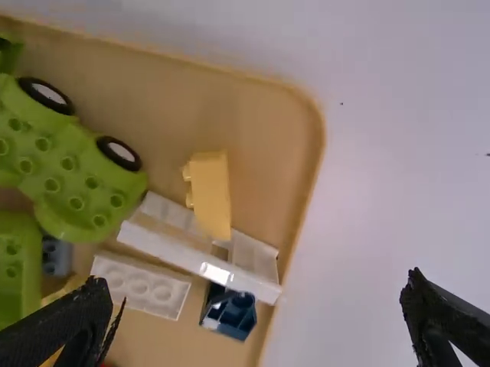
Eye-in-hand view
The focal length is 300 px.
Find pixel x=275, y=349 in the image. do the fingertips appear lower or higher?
higher
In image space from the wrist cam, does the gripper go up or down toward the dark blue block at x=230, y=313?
down
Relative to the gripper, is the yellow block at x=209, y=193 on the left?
yes
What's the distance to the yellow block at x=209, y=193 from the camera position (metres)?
0.172 m
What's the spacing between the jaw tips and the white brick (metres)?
0.138 m
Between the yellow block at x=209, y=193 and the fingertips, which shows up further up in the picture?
the yellow block at x=209, y=193
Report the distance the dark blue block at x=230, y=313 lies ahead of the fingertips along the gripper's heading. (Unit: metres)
0.064 m
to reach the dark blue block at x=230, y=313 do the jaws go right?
no
